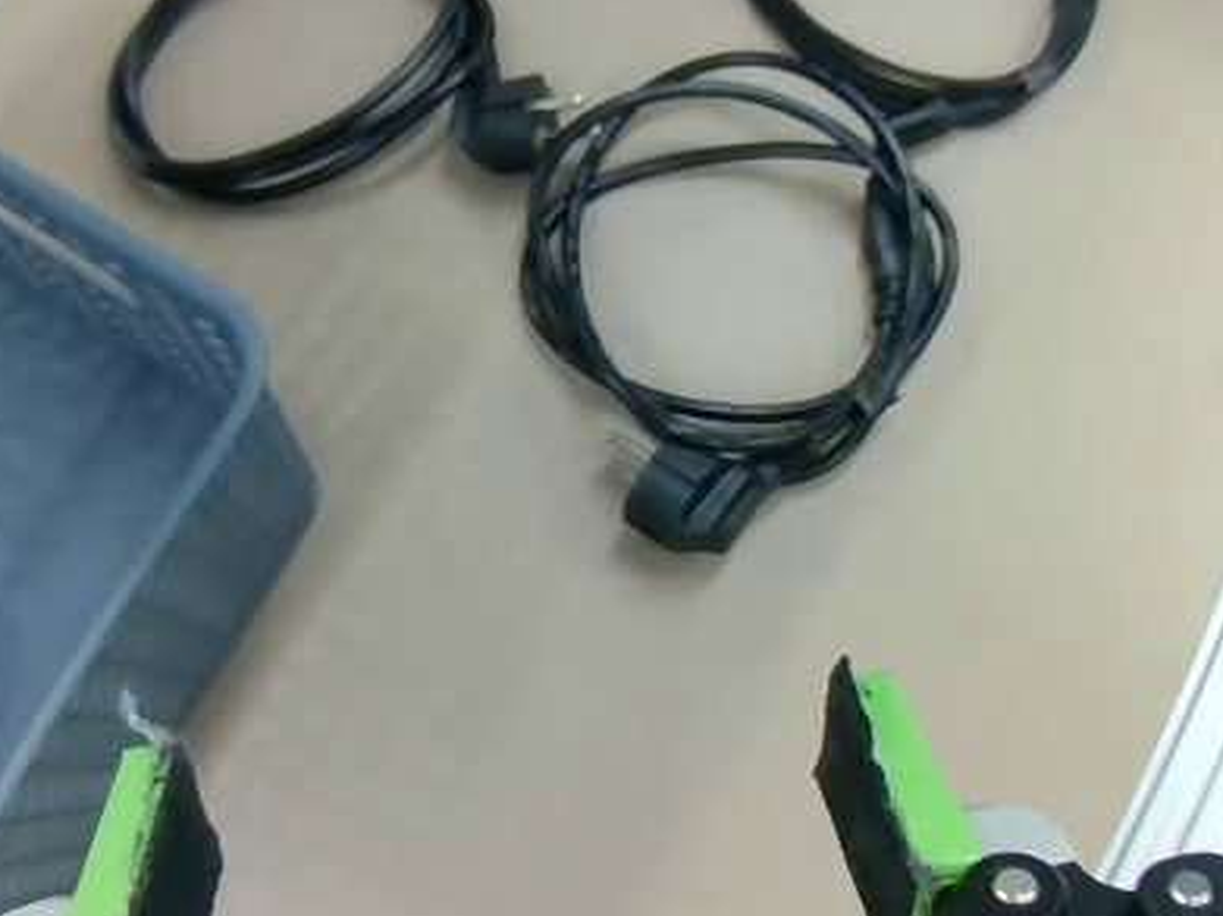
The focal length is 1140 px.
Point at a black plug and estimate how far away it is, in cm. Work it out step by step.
Pixel: (694, 500)
Endpoints: (628, 491), (755, 507)
Size in the image = √((755 − 628)² + (507 − 491)²) = 128 px
True size ≈ 4.3 cm
Depth = focal length × true size ÷ size in the image = 1140 × 4.3 ÷ 128 = 38.3 cm
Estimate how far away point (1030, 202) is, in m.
0.424
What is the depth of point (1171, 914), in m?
0.087
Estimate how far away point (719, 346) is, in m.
0.411
